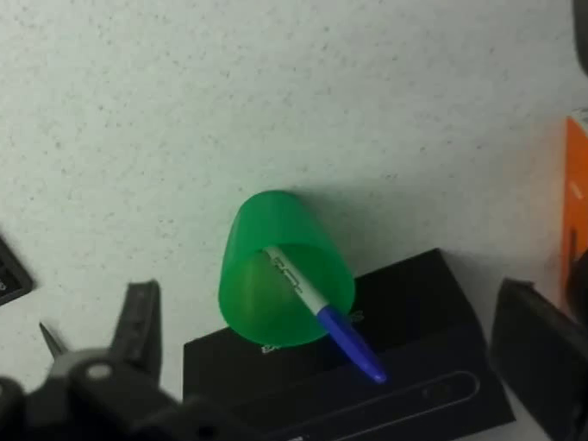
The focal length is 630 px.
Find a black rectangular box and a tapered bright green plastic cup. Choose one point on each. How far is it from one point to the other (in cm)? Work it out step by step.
Black rectangular box: at (297, 391), depth ~ 40.4 cm
Tapered bright green plastic cup: at (265, 313), depth ~ 39.5 cm
Difference across the image ~ 5.5 cm
Depth difference = 40.4 - 39.5 = 0.9 cm
Total distance = sqrt(difference across the image**2 + depth difference**2) = sqrt(5.5**2 + 0.9**2) = 5.6 cm
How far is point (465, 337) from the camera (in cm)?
37.8
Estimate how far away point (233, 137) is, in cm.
39.3
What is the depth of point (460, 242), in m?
0.436
